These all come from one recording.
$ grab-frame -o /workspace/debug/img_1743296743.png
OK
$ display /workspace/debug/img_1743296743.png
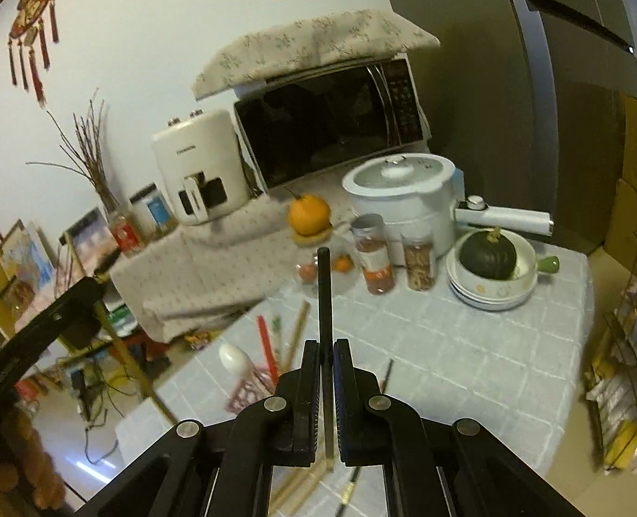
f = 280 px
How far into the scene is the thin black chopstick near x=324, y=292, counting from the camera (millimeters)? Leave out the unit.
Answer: 128
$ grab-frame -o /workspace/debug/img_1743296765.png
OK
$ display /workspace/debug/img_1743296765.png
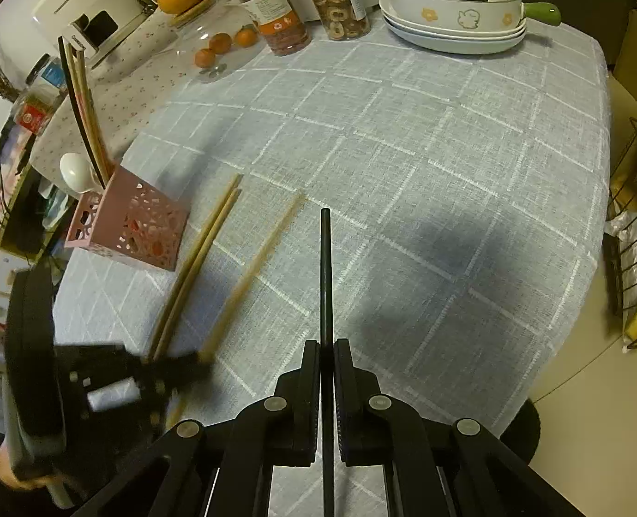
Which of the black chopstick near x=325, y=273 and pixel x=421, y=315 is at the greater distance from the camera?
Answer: pixel x=421, y=315
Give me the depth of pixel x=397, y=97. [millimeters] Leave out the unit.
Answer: 223
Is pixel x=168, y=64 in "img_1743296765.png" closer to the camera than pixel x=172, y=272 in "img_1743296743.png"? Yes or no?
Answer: Yes.
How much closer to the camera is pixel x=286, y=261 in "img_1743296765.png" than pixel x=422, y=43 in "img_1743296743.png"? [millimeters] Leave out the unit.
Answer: 294
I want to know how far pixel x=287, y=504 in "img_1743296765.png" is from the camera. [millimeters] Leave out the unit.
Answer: 151
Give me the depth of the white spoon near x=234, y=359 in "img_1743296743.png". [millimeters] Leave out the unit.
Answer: 335
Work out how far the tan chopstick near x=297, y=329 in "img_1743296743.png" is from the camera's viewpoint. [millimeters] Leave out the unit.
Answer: 515
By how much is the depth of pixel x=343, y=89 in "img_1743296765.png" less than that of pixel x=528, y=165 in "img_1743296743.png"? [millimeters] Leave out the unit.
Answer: 290
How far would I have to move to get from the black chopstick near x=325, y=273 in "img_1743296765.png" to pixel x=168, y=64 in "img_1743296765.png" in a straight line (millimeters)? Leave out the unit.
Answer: 677
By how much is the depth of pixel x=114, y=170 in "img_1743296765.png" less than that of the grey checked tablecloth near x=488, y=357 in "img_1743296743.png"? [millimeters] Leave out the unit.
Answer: 165
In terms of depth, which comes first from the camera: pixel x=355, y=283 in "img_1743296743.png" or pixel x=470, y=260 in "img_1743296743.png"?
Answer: pixel x=470, y=260 in "img_1743296743.png"
